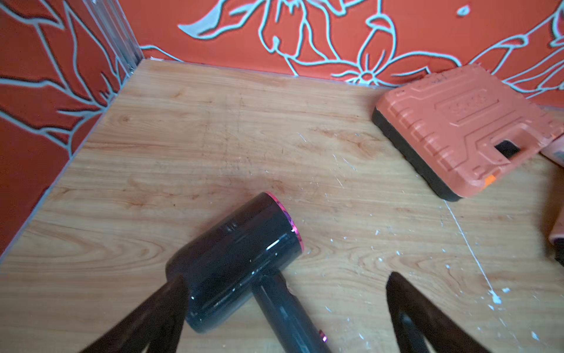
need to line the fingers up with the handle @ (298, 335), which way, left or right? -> Right, as far as I can tell.
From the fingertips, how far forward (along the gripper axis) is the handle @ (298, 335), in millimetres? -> Estimated 25 mm.
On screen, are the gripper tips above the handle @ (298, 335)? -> Yes.
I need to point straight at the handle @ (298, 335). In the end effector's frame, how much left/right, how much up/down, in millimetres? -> It's 11 mm right and 96 mm down in the gripper's frame.
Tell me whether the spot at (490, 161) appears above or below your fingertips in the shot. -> The spot at (490, 161) appears above the fingertips in the shot.
